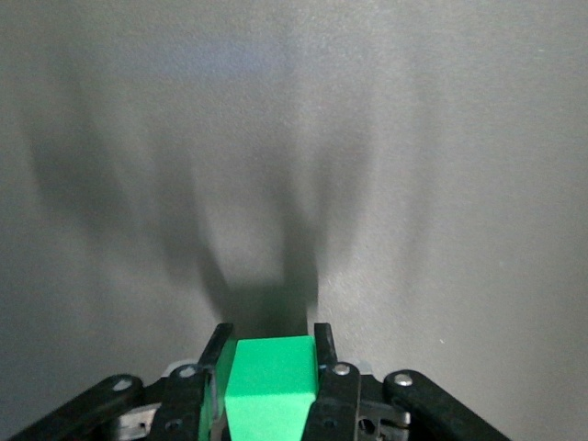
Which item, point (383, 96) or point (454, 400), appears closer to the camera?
point (454, 400)

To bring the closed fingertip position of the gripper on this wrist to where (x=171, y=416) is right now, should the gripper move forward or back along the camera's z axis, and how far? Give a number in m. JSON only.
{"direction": "back", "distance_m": 0.076}

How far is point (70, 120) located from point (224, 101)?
0.206 ft

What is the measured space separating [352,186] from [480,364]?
122mm

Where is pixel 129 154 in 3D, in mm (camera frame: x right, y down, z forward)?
(-70, -29, 148)

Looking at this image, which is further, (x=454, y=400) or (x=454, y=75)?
(x=454, y=75)

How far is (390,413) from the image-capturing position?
0.341 feet

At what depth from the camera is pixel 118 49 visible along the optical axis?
0.135 metres

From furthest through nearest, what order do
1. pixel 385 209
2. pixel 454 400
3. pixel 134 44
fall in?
1. pixel 385 209
2. pixel 134 44
3. pixel 454 400

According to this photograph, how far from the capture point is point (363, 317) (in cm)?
17.7

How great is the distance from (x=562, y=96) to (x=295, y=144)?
113 millimetres

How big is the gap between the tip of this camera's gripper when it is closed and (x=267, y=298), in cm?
2.8

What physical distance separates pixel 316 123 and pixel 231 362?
0.344 feet

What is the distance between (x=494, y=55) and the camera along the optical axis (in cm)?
14.2

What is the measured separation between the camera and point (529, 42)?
0.141 meters

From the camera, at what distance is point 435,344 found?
0.183 metres

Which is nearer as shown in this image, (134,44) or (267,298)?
(134,44)

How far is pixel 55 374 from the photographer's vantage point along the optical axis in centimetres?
17.9

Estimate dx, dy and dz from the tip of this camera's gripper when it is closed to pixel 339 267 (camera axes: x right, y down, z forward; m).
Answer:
(0.030, -0.042, 0.003)

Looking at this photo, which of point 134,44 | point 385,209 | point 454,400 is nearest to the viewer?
point 454,400

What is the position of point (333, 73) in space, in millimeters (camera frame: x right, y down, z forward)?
(14, -60, 141)

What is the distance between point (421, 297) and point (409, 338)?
0.079 ft

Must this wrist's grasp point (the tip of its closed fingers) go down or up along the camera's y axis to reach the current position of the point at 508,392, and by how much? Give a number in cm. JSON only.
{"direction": "down", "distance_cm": 3.1}

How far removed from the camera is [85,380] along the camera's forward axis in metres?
0.181

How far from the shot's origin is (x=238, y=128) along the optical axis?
14.6cm

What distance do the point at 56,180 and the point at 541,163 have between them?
210 mm

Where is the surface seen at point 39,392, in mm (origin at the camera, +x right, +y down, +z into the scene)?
(-132, 86, 182)
